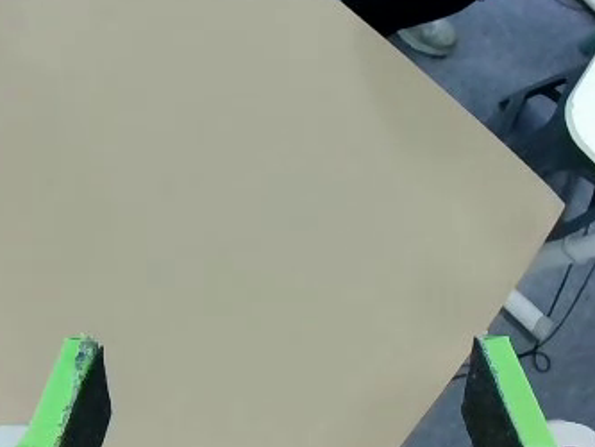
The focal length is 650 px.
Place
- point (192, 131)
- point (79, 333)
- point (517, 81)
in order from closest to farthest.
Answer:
point (79, 333)
point (192, 131)
point (517, 81)

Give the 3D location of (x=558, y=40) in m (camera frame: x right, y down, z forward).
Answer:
(0.833, -0.568, 1.879)

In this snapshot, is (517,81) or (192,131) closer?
(192,131)

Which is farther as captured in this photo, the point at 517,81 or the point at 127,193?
the point at 517,81

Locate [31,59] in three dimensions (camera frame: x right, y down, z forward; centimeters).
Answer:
(-28.9, -17.6, 64.6)

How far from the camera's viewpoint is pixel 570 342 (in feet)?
5.683

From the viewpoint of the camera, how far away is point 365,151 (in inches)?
27.69

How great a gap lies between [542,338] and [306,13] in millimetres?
1326

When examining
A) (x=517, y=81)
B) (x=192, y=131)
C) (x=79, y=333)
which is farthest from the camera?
(x=517, y=81)

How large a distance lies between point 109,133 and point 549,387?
1496 mm

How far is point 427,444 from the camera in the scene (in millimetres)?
1612

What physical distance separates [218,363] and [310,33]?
378mm

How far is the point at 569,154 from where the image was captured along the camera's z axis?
1.338m

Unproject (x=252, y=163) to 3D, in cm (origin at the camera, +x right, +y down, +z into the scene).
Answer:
(-4.7, -6.3, 67.6)

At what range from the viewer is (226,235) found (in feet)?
2.159

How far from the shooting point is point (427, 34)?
1.739 metres

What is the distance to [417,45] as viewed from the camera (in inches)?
68.31

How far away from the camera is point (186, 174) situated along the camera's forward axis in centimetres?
66.0

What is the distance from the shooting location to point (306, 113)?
0.697m

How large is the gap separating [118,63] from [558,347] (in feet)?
4.949

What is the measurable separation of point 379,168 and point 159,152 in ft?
0.780

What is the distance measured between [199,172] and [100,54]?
171 mm

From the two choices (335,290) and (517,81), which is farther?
(517,81)
